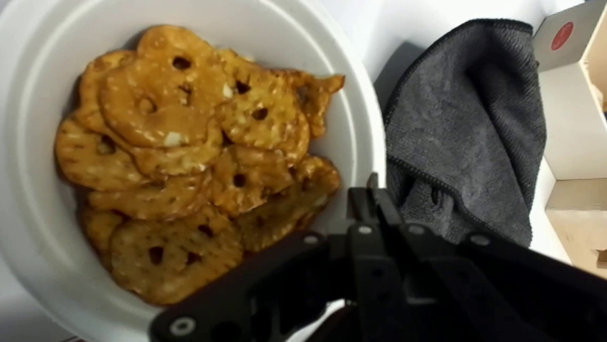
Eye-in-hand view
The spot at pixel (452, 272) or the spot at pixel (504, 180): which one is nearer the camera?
the spot at pixel (452, 272)

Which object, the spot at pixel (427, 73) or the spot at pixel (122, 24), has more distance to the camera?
the spot at pixel (427, 73)

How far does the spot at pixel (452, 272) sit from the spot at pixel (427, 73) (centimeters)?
19.3 centimeters

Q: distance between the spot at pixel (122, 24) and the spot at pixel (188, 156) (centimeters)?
5.3 centimeters

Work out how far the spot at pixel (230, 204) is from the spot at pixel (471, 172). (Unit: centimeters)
17.5 centimeters

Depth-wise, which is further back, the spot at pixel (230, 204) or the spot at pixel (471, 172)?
the spot at pixel (471, 172)

